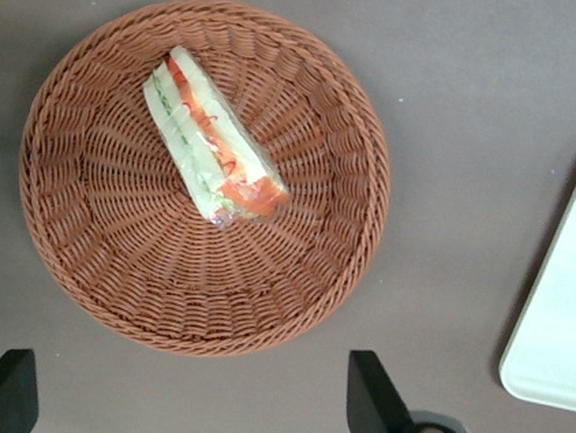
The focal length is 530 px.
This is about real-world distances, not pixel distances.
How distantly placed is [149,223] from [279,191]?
15.4cm

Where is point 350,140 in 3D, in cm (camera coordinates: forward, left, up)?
(42.0, -4.8, 6.0)

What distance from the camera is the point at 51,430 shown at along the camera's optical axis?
0.555 m

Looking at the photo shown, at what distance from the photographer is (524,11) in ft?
1.424

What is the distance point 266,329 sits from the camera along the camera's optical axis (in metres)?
0.462

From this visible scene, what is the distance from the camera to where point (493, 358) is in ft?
1.779

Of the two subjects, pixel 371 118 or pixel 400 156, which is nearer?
pixel 371 118

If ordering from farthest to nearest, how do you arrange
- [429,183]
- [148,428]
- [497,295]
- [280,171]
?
[148,428]
[497,295]
[429,183]
[280,171]

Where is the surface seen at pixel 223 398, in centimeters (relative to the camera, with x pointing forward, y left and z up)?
(54.8, 6.7, -18.6)

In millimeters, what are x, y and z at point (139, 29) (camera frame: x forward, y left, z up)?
(371, 108, 136)

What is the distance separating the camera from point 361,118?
399 mm

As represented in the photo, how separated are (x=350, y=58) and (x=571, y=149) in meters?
0.207

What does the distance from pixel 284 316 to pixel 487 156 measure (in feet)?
0.734

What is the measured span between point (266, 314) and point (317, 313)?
47 mm

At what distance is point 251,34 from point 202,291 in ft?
0.773

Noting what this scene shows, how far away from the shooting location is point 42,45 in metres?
0.423

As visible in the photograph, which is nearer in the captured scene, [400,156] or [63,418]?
[400,156]

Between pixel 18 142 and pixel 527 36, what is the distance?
0.442 metres

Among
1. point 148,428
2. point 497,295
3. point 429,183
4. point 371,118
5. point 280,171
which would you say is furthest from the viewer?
point 148,428

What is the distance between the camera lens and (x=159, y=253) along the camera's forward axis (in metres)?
0.475

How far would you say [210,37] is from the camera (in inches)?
15.73

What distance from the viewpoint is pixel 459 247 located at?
19.75 inches

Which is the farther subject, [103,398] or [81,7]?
[103,398]
